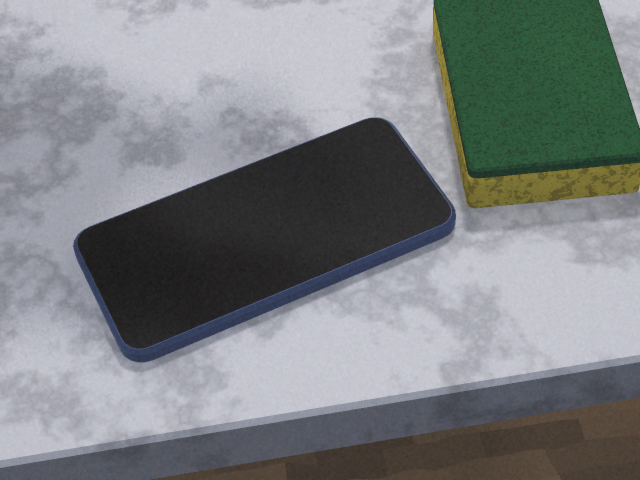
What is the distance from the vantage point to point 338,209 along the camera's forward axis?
1.816ft

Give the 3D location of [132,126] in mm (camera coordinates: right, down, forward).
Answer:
(-83, -50, 601)

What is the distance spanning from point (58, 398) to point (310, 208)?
127mm

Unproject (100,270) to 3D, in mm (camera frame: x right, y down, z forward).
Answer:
(-87, 12, 540)

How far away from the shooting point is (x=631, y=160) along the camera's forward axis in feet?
1.781

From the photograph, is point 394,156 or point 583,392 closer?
point 583,392

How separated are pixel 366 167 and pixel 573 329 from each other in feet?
0.366

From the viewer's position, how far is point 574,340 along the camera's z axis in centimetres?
51.7

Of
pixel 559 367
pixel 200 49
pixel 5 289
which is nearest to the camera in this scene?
pixel 559 367

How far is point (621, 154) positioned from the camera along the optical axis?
541 mm

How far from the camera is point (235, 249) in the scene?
54.3 cm

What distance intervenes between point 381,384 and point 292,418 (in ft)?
0.118

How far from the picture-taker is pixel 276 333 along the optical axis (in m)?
0.526

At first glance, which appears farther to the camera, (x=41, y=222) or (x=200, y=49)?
(x=200, y=49)

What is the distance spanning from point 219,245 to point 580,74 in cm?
16.8

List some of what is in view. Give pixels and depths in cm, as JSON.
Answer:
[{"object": "phone", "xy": [260, 237], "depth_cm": 54.7}]

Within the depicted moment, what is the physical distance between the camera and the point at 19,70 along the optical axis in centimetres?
62.8

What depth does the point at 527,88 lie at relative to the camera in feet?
1.861
